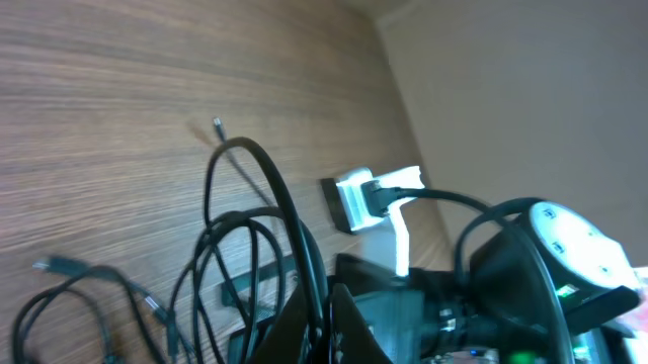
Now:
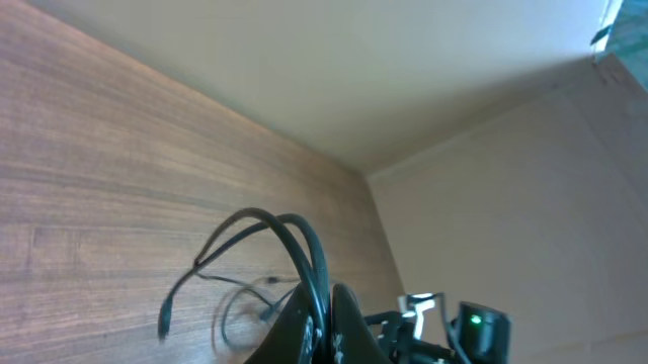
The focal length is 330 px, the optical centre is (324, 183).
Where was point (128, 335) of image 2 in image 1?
out of view
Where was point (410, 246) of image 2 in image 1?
[431, 106]
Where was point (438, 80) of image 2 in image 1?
out of view
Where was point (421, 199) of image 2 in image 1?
[448, 45]
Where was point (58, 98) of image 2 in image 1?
out of view
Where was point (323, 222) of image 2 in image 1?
[319, 81]
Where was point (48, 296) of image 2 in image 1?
out of view
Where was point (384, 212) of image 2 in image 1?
[399, 67]
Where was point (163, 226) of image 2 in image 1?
[36, 91]
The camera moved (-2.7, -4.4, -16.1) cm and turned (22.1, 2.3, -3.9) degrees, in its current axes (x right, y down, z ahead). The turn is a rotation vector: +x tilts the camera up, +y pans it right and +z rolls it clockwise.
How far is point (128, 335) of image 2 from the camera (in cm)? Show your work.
Match in image 1: out of view, so can't triangulate
Depth ≈ 32.8 cm
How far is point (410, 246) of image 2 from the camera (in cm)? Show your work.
Match in image 1: (431, 106)
Lens distortion: small
Without the rotation = (431, 106) rotated by (-22.1, -2.3, 3.9) degrees = (416, 242)
Shift in x = 416 − 410 = 6 px, too small to triangulate
Depth ≈ 105.0 cm
